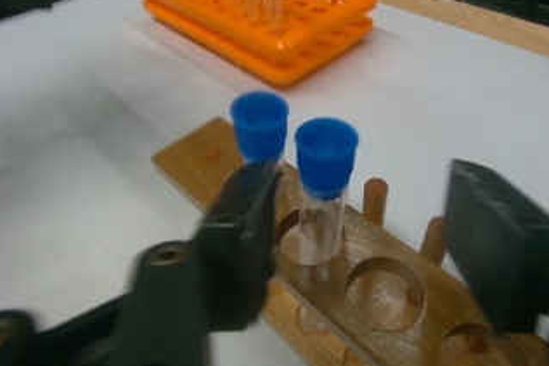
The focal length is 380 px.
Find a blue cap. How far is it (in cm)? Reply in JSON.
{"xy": [328, 139], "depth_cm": 9.7}
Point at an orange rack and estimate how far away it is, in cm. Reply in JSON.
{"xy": [279, 51], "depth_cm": 28.6}
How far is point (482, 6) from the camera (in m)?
1.749
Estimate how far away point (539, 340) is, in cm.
9.0
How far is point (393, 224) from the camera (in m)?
0.226
